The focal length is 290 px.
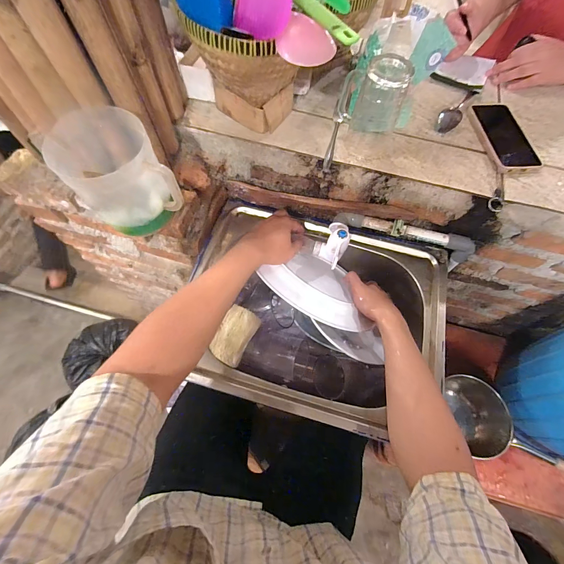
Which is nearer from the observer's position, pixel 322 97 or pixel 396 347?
pixel 396 347

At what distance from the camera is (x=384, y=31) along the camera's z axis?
499 mm

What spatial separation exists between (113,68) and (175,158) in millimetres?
183

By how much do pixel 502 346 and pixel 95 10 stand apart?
1.105m

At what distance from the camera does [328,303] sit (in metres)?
0.532

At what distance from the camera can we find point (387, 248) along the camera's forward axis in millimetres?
610

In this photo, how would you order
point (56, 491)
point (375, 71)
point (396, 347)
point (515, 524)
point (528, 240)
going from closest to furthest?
1. point (56, 491)
2. point (375, 71)
3. point (396, 347)
4. point (528, 240)
5. point (515, 524)

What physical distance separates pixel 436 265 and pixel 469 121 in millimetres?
274

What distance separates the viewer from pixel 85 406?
277mm

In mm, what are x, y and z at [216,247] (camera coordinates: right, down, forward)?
(-137, -72, 603)

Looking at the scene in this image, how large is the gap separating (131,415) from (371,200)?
20.46 inches

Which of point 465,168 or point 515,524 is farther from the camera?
point 515,524

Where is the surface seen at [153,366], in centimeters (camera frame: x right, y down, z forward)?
(-15.0, 9.8, 33.5)

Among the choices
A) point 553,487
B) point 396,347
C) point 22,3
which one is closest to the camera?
point 22,3

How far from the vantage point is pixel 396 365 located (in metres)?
0.469

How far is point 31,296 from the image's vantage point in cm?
156.2

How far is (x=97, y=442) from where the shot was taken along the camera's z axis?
0.255 meters

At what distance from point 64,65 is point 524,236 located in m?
0.754

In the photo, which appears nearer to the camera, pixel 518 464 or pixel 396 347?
pixel 396 347

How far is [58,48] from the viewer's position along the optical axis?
0.338 metres

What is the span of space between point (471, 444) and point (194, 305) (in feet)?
2.576

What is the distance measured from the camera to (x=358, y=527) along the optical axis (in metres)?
1.024

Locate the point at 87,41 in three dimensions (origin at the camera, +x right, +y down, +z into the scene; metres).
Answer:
(-0.234, -0.289, 0.345)
